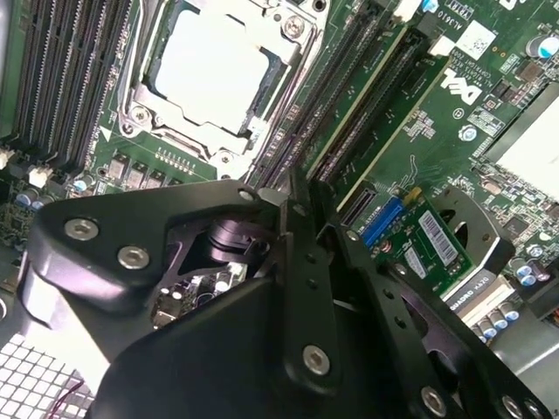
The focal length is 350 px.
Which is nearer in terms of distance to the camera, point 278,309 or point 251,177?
point 278,309

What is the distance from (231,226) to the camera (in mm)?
114

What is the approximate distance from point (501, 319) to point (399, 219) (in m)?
0.110

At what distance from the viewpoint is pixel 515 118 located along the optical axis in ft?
0.538

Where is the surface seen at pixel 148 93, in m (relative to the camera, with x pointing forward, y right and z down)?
(0.161, -0.061, -0.053)

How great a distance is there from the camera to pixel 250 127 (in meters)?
0.169

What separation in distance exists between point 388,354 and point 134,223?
66mm

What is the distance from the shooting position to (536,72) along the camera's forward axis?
15.1 cm

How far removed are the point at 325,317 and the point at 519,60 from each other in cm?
15.1

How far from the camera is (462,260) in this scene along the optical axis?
0.415 feet

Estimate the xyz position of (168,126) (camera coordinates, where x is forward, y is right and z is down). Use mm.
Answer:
(170, -54, -40)

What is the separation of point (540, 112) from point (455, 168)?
4.2cm

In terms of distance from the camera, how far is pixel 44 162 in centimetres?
17.8

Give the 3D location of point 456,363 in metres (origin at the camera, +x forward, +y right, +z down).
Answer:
(0.094, 0.049, 0.043)

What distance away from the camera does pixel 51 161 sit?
0.180m

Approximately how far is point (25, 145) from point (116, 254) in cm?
15.1

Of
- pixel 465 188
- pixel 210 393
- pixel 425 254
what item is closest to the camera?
pixel 210 393

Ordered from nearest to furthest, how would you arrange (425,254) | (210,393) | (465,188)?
(210,393)
(425,254)
(465,188)

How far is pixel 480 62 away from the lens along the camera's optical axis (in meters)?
0.153

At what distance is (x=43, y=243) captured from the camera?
6.8 centimetres

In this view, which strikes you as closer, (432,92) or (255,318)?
(255,318)

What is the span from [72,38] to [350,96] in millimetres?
129

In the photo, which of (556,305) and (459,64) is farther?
(556,305)
